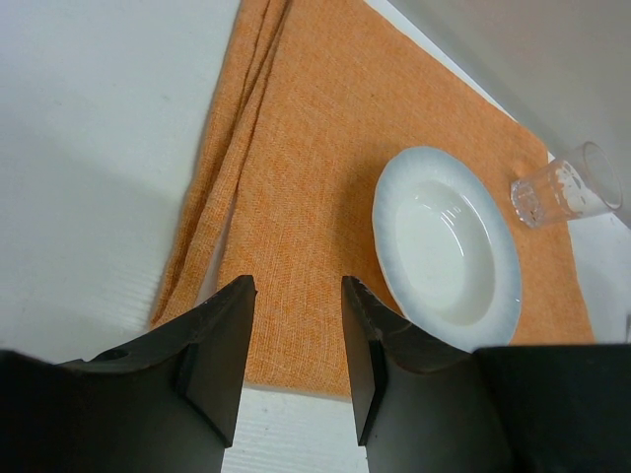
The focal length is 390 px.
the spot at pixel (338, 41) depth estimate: 35.3 cm.
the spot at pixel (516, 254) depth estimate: 36.4 cm.
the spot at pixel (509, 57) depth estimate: 50.3 cm.
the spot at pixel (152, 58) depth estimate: 25.4 cm.
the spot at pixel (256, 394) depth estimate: 23.0 cm.
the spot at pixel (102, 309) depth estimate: 19.6 cm.
